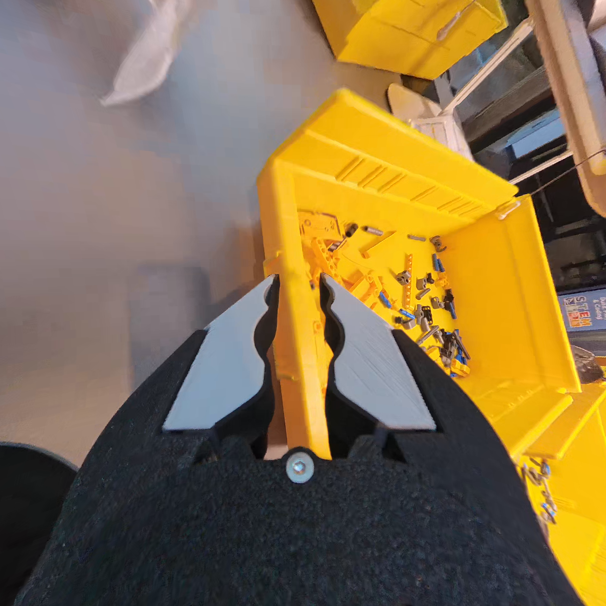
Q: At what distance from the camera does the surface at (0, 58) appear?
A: It's 0.138 m away.
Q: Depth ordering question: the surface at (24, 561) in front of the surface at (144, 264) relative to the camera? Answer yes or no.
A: yes
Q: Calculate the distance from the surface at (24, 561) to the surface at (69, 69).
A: Best guess: 0.252 m.
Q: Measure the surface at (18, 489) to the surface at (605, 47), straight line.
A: Close to 0.486 m.
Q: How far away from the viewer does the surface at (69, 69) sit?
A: That's 0.154 m.
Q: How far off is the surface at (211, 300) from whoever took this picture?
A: Roughly 0.177 m from the viewpoint.
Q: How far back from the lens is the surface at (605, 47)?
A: The depth is 0.214 m.
